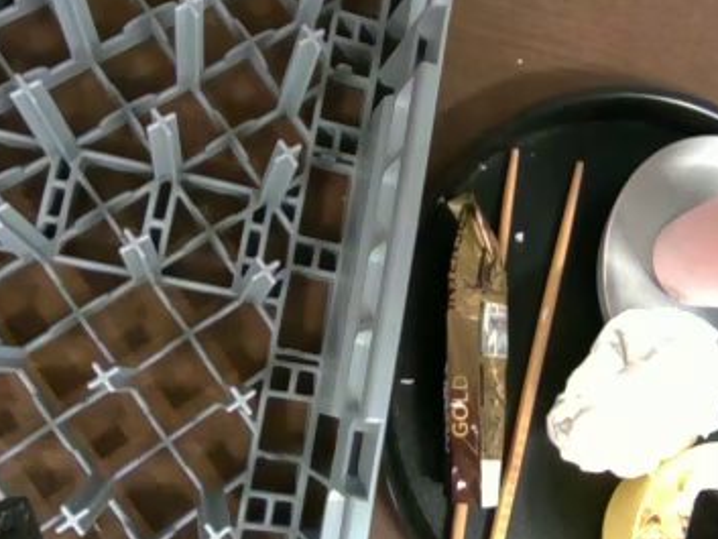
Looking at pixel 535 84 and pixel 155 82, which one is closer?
pixel 155 82

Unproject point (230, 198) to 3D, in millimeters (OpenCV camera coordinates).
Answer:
(-68, -38, 357)

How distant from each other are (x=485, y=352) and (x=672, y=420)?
107mm

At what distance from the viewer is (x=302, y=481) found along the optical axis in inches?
13.19

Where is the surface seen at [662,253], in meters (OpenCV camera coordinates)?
(0.186, -0.010, 0.401)

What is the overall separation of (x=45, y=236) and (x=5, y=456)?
0.356 ft

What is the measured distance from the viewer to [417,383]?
36.9 centimetres

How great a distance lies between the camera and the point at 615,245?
403mm

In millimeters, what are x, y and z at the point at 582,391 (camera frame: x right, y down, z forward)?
(121, 66, 352)

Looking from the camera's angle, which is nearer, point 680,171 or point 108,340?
point 108,340

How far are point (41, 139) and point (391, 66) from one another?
0.174 metres

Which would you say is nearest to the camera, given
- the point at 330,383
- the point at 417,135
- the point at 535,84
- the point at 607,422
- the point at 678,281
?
the point at 417,135

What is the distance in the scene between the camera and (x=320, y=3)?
0.359 meters

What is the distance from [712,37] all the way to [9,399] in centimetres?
50.2

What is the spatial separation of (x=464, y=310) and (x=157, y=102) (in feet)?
0.643

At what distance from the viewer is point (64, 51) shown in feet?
1.170

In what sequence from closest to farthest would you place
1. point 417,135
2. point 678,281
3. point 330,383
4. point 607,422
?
1. point 417,135
2. point 330,383
3. point 607,422
4. point 678,281

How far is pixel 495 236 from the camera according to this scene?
1.294 ft

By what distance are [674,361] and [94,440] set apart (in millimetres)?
308

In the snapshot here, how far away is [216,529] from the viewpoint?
1.041 feet

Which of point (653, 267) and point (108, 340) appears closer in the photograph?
point (108, 340)

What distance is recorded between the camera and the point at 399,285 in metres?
0.276

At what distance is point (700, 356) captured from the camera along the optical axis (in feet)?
1.167
